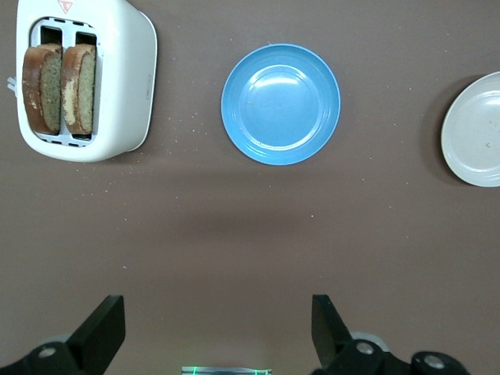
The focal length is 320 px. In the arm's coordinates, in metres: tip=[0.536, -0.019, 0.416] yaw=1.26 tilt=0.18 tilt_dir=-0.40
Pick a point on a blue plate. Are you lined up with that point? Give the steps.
Blue plate: pixel (281, 99)
Where the gripper would land: (238, 152)
Offset right in the image ≈ 0.077 m
Offset up in the image ≈ 0.091 m
Image right, in the arm's axes = (cos(yaw), sin(yaw)) = (cos(1.26), sin(1.26)) = (0.306, 0.952)
Image up, in the arm's axes = (-sin(yaw), cos(yaw)) = (-0.952, 0.306)
Move = offset right * image right + offset up * image up = 0.077 * (0.306, 0.952) + 0.091 * (-0.952, 0.306) = (-0.063, 0.101) m
Target = tip + move = (0.536, -0.019) + (-0.063, 0.101) = (0.473, 0.082) m
Distance to move = sqrt((-0.063)^2 + 0.101^2) = 0.119 m
Lined up (within 0.02 m)? 0.119 >= 0.02, so no
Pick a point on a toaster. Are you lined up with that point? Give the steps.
Toaster: pixel (67, 13)
Where the gripper would land: (238, 152)
Offset right in the image ≈ -0.193 m
Offset up in the image ≈ 0.198 m
Image right, in the arm's axes = (cos(yaw), sin(yaw)) = (cos(1.26), sin(1.26)) = (0.306, 0.952)
Image up, in the arm's axes = (-sin(yaw), cos(yaw)) = (-0.952, 0.306)
Move = offset right * image right + offset up * image up = -0.193 * (0.306, 0.952) + 0.198 * (-0.952, 0.306) = (-0.248, -0.123) m
Target = tip + move = (0.536, -0.019) + (-0.248, -0.123) = (0.288, -0.142) m
Distance to move = sqrt((-0.248)^2 + (-0.123)^2) = 0.277 m
Lined up (within 0.02 m)? 0.277 >= 0.02, so no
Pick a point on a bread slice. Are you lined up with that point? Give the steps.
Bread slice: pixel (42, 62)
Where the gripper would land: (238, 152)
Offset right in the image ≈ -0.210 m
Offset up in the image ≈ 0.140 m
Image right, in the arm's axes = (cos(yaw), sin(yaw)) = (cos(1.26), sin(1.26)) = (0.306, 0.952)
Image up, in the arm's axes = (-sin(yaw), cos(yaw)) = (-0.952, 0.306)
Move = offset right * image right + offset up * image up = -0.210 * (0.306, 0.952) + 0.140 * (-0.952, 0.306) = (-0.198, -0.157) m
Target = tip + move = (0.536, -0.019) + (-0.198, -0.157) = (0.338, -0.176) m
Distance to move = sqrt((-0.198)^2 + (-0.157)^2) = 0.253 m
Lined up (within 0.02 m)? 0.253 >= 0.02, so no
